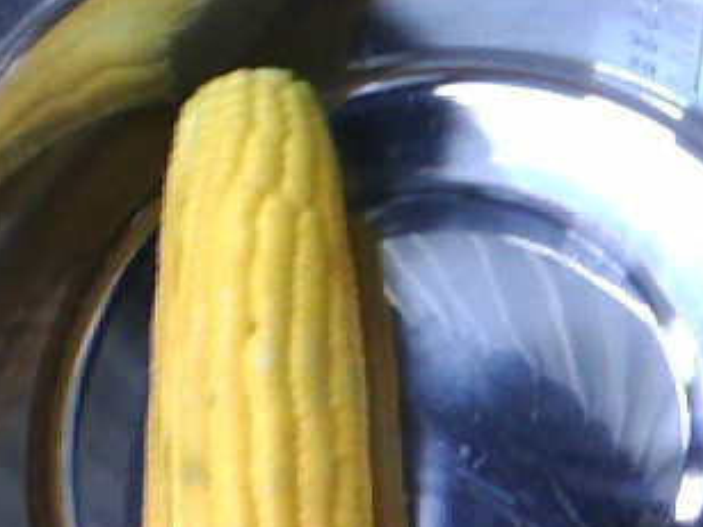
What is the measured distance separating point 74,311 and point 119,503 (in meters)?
0.05

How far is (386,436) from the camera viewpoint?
0.24 metres

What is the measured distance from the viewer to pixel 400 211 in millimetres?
299

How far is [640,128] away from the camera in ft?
0.88

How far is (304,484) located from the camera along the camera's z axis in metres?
0.21

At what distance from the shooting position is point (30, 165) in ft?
0.84

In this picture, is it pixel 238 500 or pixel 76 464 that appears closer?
pixel 238 500

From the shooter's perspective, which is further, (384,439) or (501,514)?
(501,514)

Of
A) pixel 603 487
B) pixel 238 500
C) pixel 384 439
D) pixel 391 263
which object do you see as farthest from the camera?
pixel 391 263

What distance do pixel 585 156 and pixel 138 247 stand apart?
4.55 inches

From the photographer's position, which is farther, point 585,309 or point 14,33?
point 585,309

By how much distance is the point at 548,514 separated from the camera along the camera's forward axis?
27.3 cm

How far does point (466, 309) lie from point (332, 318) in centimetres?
7.2

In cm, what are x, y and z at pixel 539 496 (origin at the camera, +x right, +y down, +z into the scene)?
(4.7, 5.8, 27.5)

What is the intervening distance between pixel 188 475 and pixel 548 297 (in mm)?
117

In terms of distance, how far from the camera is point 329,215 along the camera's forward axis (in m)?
0.25

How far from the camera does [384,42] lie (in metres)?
0.28

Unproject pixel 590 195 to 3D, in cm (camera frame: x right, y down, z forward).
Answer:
(5.9, -1.7, 28.1)

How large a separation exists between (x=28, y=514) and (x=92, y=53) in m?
0.11

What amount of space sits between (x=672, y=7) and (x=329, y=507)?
123mm

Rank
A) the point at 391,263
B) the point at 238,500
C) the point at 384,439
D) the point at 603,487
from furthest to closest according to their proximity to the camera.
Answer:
the point at 391,263
the point at 603,487
the point at 384,439
the point at 238,500

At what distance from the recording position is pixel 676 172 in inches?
10.39

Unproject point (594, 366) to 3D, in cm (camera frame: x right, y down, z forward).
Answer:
(6.1, 2.6, 28.4)
